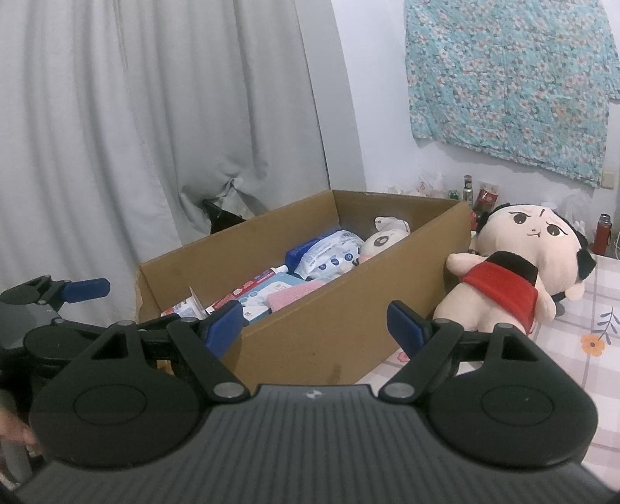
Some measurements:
> checking depth order, the surface at (291,196) or the surface at (165,238) nearer the camera?
I'd say the surface at (165,238).
> Distance between the surface at (279,337) and the surface at (291,196) please
Around 138.5 cm, point to point.
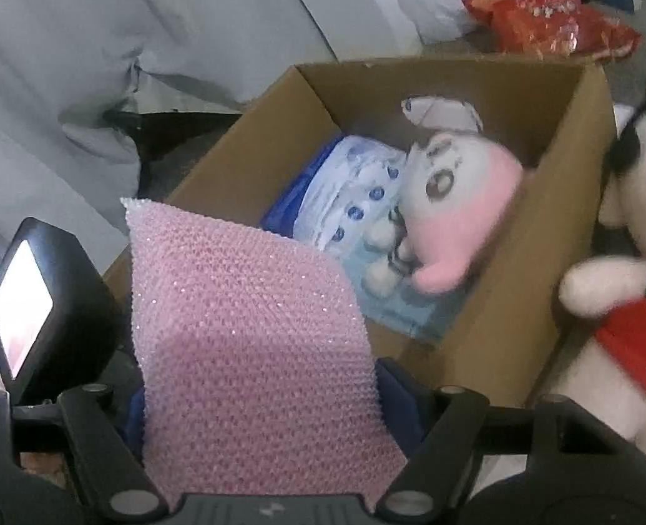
> checking depth order, the surface at (566,276) or the surface at (175,335) nearer the camera?
I'd say the surface at (175,335).
> Distance between the surface at (608,128) and the surface at (566,276) please
Around 10.6 cm, point to point.
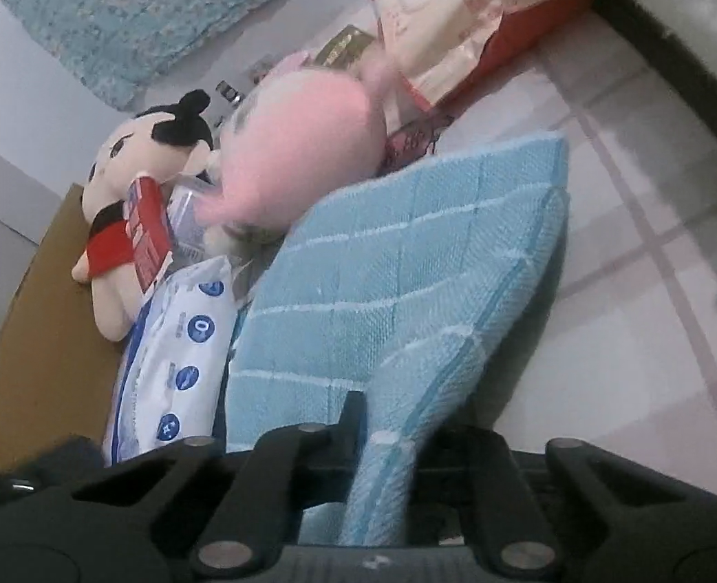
> checking depth order, the surface at (47,72) or the surface at (715,67) nearer the camera?
I'd say the surface at (715,67).
> Distance between the surface at (522,342) and the surface at (47,72) please
Around 208.4 cm, point to point.
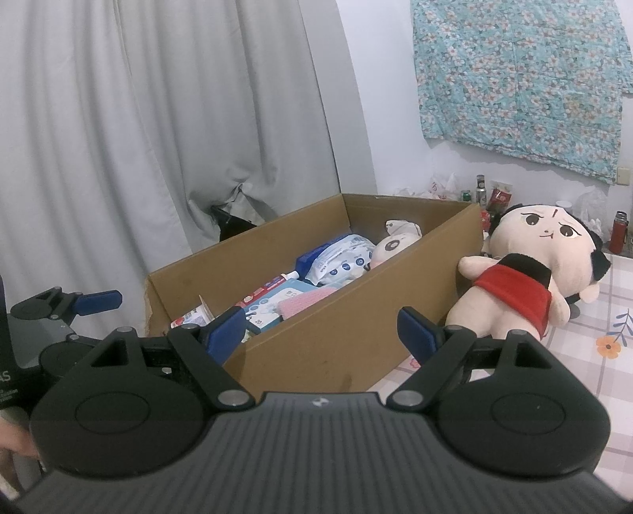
> checking depth order, the surface at (187,287) or the surface at (259,343) nearer the camera?
I'd say the surface at (259,343).
> Distance between the surface at (176,118) and the surface at (187,287) please
Around 97.1 cm, point to point.
